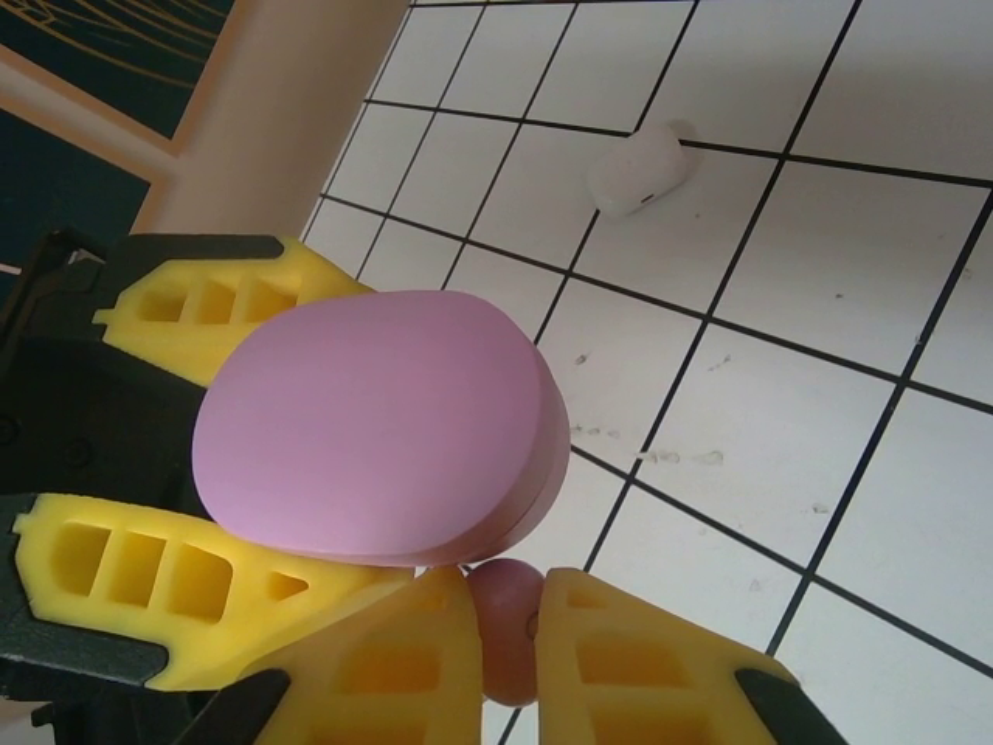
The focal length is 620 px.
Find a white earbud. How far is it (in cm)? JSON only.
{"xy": [640, 166], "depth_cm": 37.0}
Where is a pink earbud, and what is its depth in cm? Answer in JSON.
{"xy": [505, 629], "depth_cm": 8.3}
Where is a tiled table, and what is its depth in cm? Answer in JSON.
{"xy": [869, 281], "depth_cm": 30.1}
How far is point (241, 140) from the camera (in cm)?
59.2
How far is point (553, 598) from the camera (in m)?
0.08
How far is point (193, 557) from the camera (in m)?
0.10
